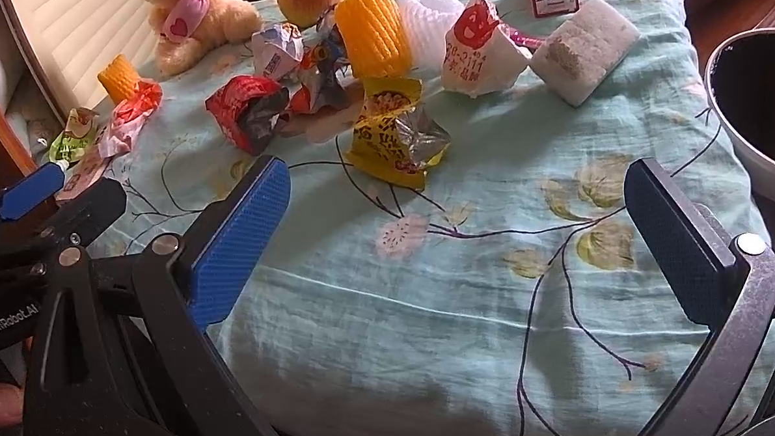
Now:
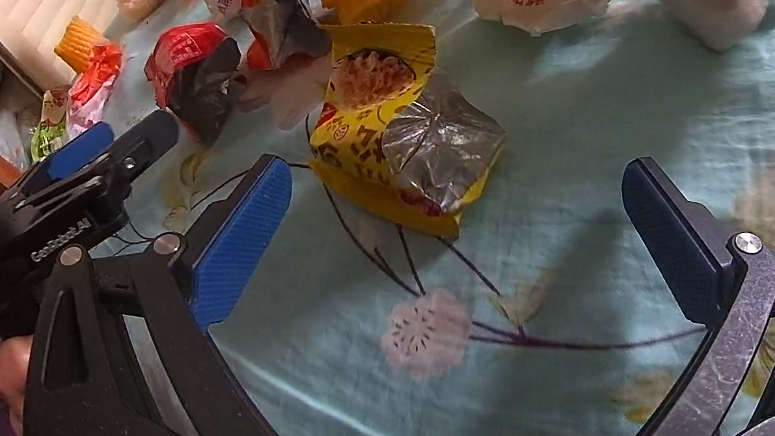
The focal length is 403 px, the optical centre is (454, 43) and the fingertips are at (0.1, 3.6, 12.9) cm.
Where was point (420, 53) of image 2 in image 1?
[413, 93]
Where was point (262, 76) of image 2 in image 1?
[300, 117]
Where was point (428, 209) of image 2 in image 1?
[409, 170]
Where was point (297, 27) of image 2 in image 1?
[327, 90]
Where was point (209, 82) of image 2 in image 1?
[260, 116]
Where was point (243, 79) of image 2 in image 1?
[287, 117]
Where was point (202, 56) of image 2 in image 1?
[264, 95]
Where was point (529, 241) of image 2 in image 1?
[461, 188]
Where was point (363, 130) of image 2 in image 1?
[383, 126]
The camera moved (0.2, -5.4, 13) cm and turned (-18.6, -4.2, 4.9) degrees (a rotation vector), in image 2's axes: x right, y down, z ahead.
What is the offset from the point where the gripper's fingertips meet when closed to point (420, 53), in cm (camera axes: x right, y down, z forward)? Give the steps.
In image 1: (413, 93)
Lens distortion: small
Corrected for the turn = (413, 93) rotated by (18.6, 4.2, -4.9) degrees = (441, -37)
Disparity in y = -37 - 53 = -90 px
Pixels from centre = -37 - 43 = -80 px
Depth = (focal length * move down - pixels from centre * move ahead) / disparity = (403 * (-5.4) - (-80) * 13) / (-90) = (-2176.2 - (-1040)) / (-90) = -1136.2 / (-90) = 12.6 cm
Right of the camera = (x - centre x) * depth / focal length = (420 - 454) * 12.6 / 403 = -1.1 cm
Down from the camera = (y - centre y) * depth / focal length = (53 - 43) * 12.6 / 403 = 0.3 cm
From the fingertips = (right, down, depth) - fingertips = (-1.1, 0.3, 12.6) - (0.1, 3.6, 12.9) = (-1.2, -3.3, -0.3) cm
Between the fingers? no
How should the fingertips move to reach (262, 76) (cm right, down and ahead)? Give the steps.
In image 1: (300, 117)
Lens distortion: too large to triangulate
Depth ≈ 21.8 cm
Right of the camera ≈ -11.4 cm
Down from the camera ≈ 1.9 cm
From the fingertips = (right, down, depth) - fingertips = (-11.4, 1.9, 21.8) - (0.1, 3.6, 12.9) = (-11.5, -1.7, 8.9) cm
Between the fingers? no
